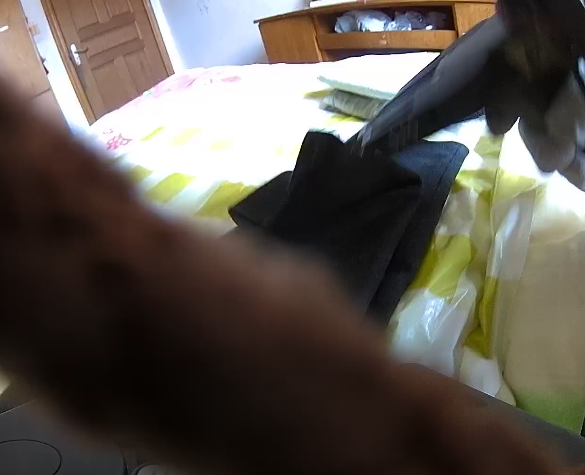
Tell me the distance from the viewpoint to the spot at 447,220. (in cm) Just the number.
=> 24.7
Say how far the spot at 423,121 is from the spot at 165,98. (in cm) Just the number.
=> 96.6
camera to the spot at 94,16 distance pls
(in cm) Just the number.
=> 221.6
